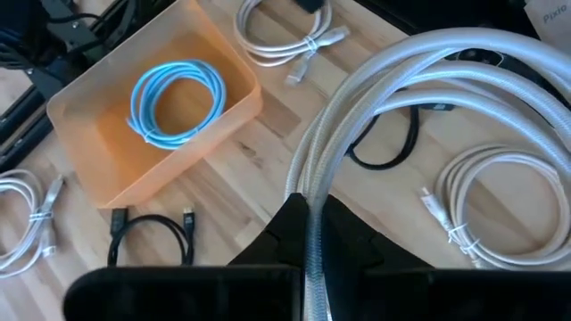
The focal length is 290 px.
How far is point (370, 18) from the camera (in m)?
0.412
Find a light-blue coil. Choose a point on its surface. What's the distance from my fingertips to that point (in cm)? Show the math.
Where the fingertips would meet: at (314, 213), depth ≈ 11.0 cm
Light-blue coil: at (174, 98), depth ≈ 43.9 cm
Ahead = object depth - fingertip depth = 43.9 - 11.0 = 32.9 cm
Right of the fingertips ≈ -18.2 cm
Down from the fingertips ≈ -11.8 cm
Total distance = sqrt(ahead^2 + right^2 + down^2) = sqrt(32.9^2 + (-18.2)^2 + (-11.8)^2) = 39.4 cm
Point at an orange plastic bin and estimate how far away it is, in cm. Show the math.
Location: (117, 152)
Opposite edges: (75, 167), (232, 46)
Apparent span = sqrt((232 - 75)^2 + (167 - 46)^2) = 198 px
Actual span ≈ 27.7 cm
Distance = focal length * actual span / apparent span = 290 * 27.7 / 198 = 40.6 cm
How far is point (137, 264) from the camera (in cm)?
39.0
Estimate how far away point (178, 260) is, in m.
0.381
